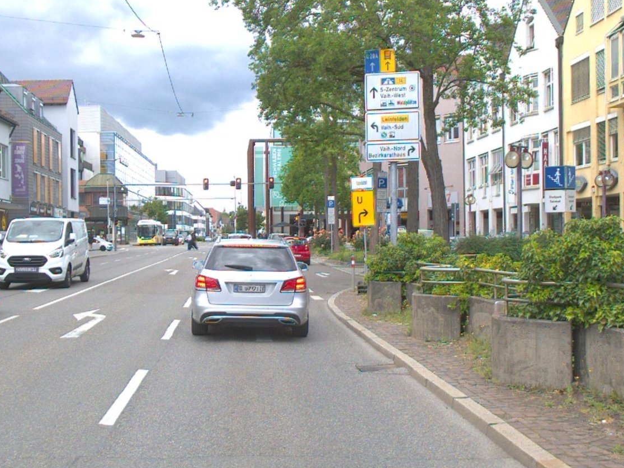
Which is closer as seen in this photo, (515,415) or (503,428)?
(503,428)

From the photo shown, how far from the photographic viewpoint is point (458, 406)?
8259 mm

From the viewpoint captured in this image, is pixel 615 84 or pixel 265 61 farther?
pixel 615 84

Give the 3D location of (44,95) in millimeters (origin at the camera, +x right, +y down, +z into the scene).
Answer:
(-21885, -10783, 72872)

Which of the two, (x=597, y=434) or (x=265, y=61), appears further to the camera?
(x=265, y=61)

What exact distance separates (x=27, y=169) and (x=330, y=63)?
36188 mm

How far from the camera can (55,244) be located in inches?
1000

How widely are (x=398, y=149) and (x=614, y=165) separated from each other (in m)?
22.7

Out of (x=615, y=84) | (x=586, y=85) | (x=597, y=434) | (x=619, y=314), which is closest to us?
(x=597, y=434)

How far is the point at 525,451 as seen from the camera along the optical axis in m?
6.44

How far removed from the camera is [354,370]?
10532 mm

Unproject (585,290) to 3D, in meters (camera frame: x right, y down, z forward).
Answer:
(2.50, 0.49, 8.39)

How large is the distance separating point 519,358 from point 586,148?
4084 cm

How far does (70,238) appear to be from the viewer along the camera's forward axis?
25.9 m

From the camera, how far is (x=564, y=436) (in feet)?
22.0

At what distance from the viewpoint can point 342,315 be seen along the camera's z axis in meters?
17.3

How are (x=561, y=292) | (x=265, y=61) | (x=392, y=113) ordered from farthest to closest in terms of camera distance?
1. (x=265, y=61)
2. (x=392, y=113)
3. (x=561, y=292)

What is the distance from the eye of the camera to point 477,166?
221 ft

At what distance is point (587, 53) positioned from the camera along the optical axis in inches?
1844

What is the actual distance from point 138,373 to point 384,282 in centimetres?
809

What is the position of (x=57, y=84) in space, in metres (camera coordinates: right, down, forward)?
(-21.18, -11.88, 74.33)

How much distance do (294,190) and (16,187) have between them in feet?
85.0

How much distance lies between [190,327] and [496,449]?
909 cm
